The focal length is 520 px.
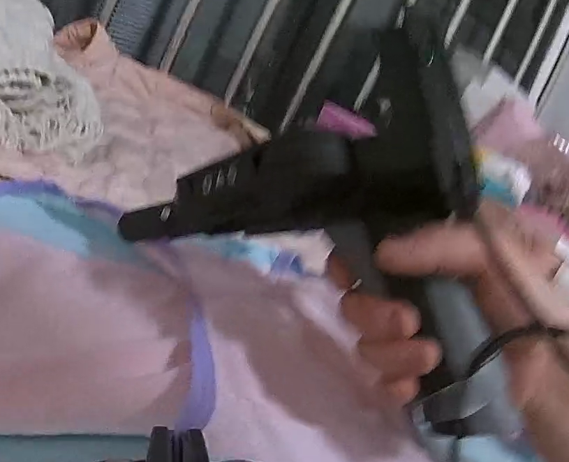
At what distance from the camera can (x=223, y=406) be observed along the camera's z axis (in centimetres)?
23.7

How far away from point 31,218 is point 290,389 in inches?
7.66

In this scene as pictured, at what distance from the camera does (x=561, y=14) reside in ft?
4.006

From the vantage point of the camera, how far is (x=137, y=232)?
27.5 centimetres

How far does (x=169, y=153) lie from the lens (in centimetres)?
61.4

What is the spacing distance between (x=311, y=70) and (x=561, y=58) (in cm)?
81.0

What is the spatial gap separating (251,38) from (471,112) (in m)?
0.430

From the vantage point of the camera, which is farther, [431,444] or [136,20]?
[136,20]

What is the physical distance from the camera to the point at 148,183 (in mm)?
471

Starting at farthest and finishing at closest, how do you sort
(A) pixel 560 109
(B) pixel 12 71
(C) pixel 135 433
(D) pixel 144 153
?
(A) pixel 560 109 > (D) pixel 144 153 > (B) pixel 12 71 > (C) pixel 135 433

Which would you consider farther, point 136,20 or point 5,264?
point 136,20

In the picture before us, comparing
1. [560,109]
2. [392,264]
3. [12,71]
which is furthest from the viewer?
[560,109]

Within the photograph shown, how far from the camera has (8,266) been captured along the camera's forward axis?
257 mm

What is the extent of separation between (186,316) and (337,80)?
0.866 metres

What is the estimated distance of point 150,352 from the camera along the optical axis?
0.249m

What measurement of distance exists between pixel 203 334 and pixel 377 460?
118mm

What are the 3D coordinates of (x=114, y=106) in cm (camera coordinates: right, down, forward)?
(-24.4, -19.2, 74.0)

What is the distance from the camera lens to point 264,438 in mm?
232

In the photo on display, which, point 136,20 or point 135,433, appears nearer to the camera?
point 135,433

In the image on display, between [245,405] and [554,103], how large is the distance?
1.382 m

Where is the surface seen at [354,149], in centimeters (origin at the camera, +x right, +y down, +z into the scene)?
(3.1, -3.6, 23.0)

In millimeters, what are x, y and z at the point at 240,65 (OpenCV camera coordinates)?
(-71, -308, 941)

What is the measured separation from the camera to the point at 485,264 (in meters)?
0.238
